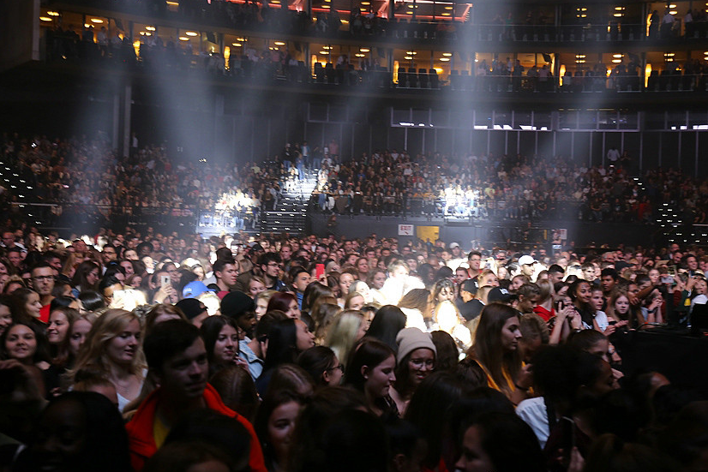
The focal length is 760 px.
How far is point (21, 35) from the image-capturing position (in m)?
34.7

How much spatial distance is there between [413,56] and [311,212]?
1538 centimetres

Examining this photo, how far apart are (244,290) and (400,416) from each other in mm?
5896

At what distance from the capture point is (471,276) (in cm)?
1428

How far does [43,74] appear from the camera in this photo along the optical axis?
36.1 m

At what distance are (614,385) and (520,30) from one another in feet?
127

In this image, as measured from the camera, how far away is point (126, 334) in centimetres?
503

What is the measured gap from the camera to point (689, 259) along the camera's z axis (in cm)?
1687

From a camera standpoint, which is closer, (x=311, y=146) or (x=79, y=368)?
(x=79, y=368)

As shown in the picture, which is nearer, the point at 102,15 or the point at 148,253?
the point at 148,253

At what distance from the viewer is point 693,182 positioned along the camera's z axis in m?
34.5

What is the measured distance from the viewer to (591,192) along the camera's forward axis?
3382 cm

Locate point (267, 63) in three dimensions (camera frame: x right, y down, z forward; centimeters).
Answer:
(-438, -878, 3864)

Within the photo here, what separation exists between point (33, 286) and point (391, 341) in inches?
222

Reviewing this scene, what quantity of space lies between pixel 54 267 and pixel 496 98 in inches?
1256

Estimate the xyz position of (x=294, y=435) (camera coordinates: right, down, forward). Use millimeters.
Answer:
(-282, 951, 3675)

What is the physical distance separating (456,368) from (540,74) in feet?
122

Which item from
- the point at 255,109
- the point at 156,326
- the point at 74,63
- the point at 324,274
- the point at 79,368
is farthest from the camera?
the point at 255,109

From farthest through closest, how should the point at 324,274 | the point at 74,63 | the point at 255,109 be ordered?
the point at 255,109 > the point at 74,63 > the point at 324,274

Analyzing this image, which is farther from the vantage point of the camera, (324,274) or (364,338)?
(324,274)

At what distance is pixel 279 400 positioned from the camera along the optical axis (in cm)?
413

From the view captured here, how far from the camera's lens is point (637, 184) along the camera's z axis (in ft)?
114

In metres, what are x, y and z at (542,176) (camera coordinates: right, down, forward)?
(9.03, -2.83, 35.95)
